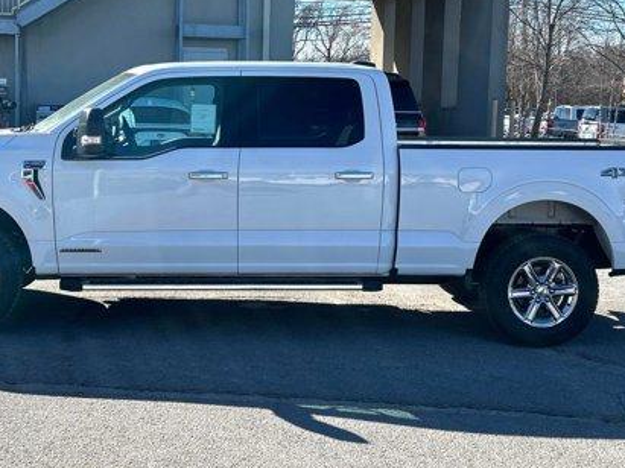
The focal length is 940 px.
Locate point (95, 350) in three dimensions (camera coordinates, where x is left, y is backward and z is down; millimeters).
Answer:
(1493, -6447, 798)

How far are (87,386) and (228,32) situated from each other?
51.5 feet

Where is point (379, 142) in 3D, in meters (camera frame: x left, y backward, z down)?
(-0.47, -6.65, -0.65)

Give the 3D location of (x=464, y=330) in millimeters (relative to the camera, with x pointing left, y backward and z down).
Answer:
(-1176, -7367, 745)

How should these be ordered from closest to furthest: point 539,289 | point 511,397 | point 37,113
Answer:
point 511,397, point 539,289, point 37,113

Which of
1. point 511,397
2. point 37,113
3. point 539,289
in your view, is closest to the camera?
point 511,397

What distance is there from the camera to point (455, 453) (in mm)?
4866

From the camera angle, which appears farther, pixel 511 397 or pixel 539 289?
pixel 539 289

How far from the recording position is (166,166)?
21.2 feet

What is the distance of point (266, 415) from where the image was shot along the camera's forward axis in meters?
5.30

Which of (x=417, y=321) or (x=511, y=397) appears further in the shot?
(x=417, y=321)

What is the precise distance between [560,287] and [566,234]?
56 centimetres

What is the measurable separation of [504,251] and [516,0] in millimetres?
23030

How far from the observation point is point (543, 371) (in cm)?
635

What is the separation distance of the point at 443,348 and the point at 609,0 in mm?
18998

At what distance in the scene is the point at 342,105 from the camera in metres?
6.75

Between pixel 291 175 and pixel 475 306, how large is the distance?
7.42 ft

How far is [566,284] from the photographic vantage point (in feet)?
22.7

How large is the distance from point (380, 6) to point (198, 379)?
94.2 feet

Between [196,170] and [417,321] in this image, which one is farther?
[417,321]

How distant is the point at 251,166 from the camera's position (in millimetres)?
6517

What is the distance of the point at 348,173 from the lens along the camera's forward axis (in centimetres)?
657

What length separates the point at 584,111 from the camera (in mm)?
43164
